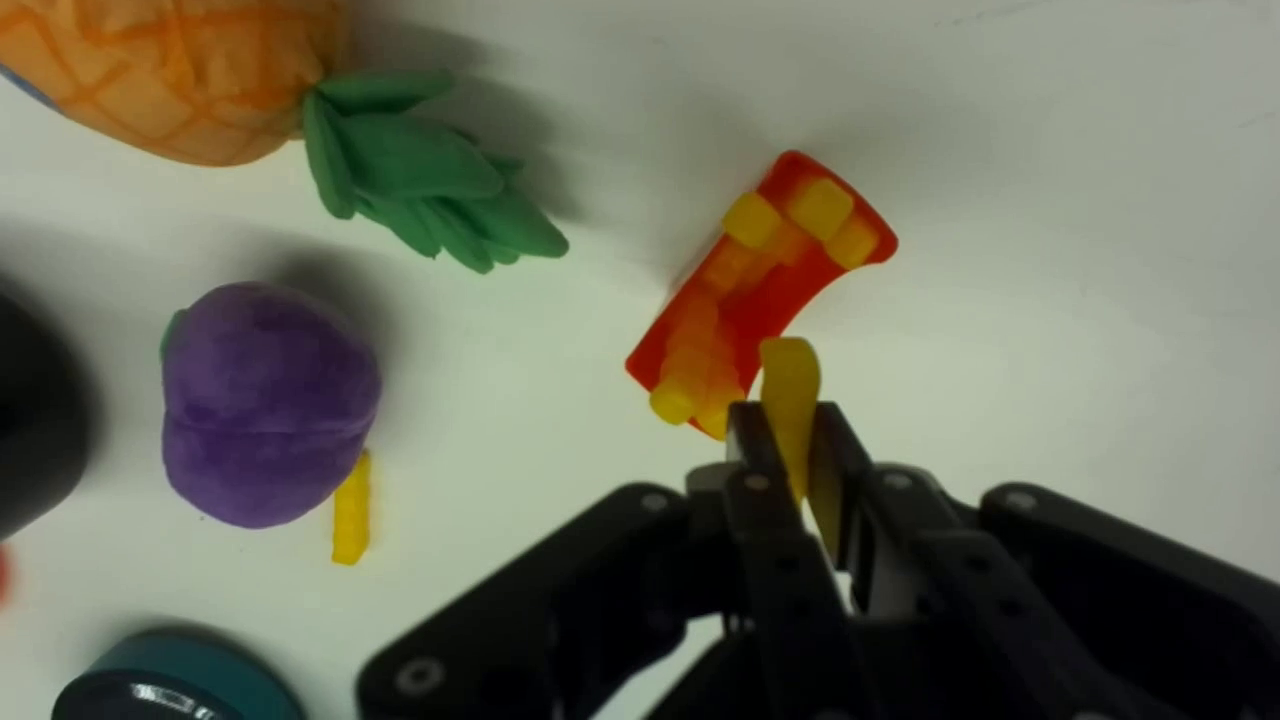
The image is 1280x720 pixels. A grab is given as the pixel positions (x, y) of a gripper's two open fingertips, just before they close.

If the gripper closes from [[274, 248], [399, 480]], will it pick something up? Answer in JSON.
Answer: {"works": false, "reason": "slips"}

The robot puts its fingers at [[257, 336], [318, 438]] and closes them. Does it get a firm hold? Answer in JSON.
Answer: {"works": false, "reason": "too_narrow"}

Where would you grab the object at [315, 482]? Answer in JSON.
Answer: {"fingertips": [[186, 283], [355, 492]]}

